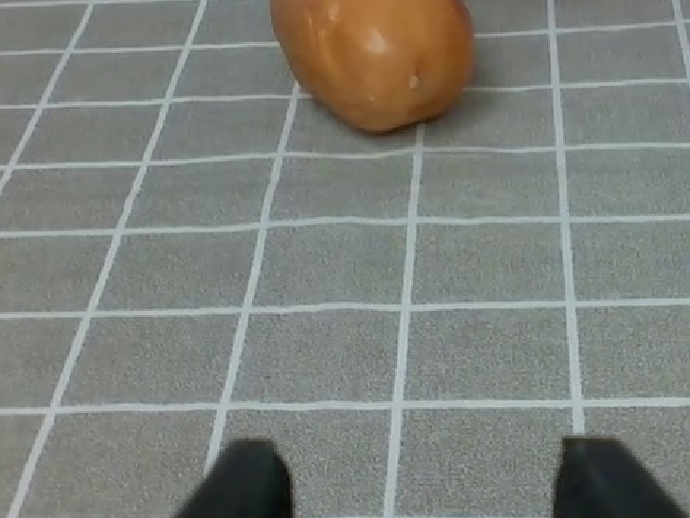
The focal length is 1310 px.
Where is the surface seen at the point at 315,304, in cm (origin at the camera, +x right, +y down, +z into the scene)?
(-0.8, 1.3, 38.3)

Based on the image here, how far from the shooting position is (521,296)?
375 mm

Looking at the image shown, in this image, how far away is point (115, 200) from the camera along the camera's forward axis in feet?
1.419

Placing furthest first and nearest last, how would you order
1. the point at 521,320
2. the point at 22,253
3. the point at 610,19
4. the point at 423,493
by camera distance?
1. the point at 610,19
2. the point at 22,253
3. the point at 521,320
4. the point at 423,493

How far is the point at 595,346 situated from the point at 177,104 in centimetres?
19.3

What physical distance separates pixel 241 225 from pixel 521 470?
5.21 inches

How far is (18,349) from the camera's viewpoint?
1.247ft

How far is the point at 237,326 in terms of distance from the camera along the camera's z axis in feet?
1.241

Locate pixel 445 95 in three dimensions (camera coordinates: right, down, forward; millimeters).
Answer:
(33, -54, 428)

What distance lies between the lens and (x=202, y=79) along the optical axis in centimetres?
48.7

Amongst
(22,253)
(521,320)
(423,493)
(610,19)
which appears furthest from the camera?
(610,19)

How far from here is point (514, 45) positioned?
0.482 metres

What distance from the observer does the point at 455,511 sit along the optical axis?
12.55 inches

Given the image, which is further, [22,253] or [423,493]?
[22,253]

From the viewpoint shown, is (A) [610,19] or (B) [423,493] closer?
(B) [423,493]

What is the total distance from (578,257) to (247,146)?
12.6cm

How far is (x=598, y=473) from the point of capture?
0.106 m

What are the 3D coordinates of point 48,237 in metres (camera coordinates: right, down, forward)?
(-0.094, -0.007, 0.421)

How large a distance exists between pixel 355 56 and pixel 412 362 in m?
0.109

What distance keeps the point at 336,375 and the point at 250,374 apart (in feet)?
0.079

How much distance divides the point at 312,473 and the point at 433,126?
0.510 ft

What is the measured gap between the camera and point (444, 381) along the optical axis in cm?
35.2
